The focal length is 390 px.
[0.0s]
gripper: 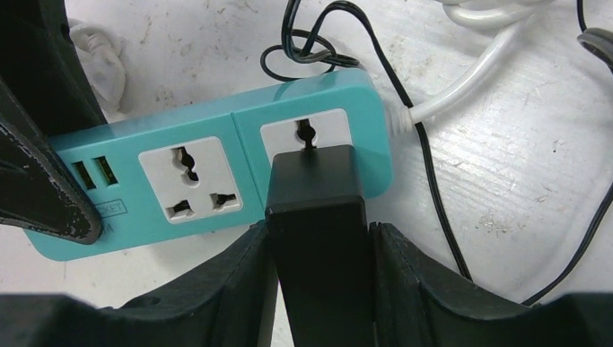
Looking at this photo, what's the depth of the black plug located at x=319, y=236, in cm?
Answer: That's 11.9 cm.
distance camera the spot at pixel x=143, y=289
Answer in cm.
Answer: Approximately 24.4 cm.
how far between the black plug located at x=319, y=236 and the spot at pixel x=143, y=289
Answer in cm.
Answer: approx 17.0 cm
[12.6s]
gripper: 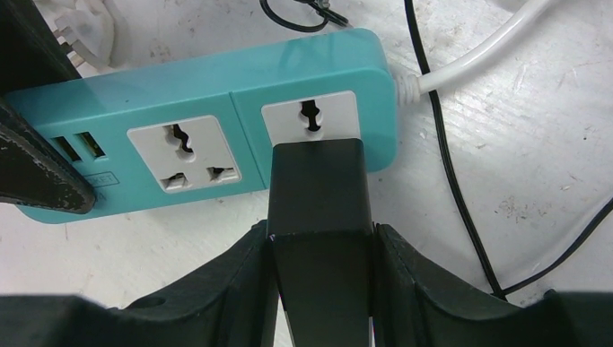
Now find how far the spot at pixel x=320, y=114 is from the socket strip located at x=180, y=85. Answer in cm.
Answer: Looks like 5.2 cm.
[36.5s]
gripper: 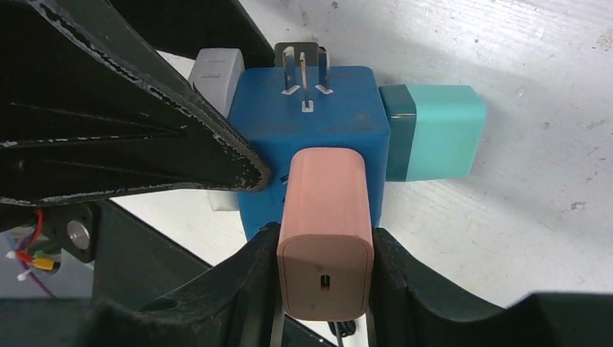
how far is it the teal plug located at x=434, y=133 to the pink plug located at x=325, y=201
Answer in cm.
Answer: Best guess: 7.3 cm.
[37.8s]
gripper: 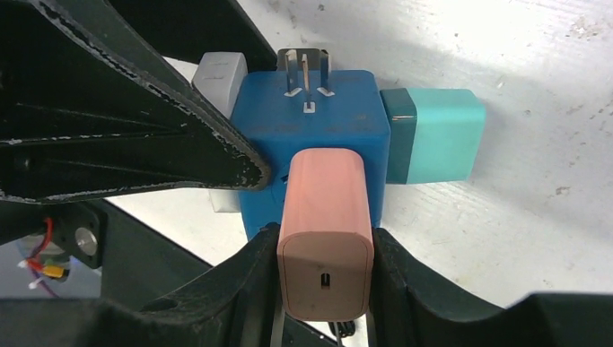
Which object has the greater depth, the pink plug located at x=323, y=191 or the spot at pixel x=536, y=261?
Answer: Looks like the spot at pixel x=536, y=261.
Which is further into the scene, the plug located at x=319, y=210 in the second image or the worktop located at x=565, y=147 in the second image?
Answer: The worktop is the more distant one.
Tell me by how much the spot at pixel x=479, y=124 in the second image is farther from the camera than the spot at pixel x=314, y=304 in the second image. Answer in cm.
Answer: Approximately 3.7 cm.
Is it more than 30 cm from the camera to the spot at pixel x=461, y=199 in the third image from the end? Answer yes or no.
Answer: no
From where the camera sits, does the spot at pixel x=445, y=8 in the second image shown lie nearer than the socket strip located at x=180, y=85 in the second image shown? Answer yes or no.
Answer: no
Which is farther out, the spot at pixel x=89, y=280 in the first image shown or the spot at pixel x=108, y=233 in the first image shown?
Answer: The spot at pixel x=89, y=280 in the first image shown is more distant.
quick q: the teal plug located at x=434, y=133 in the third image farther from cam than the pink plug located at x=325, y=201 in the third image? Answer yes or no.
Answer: yes
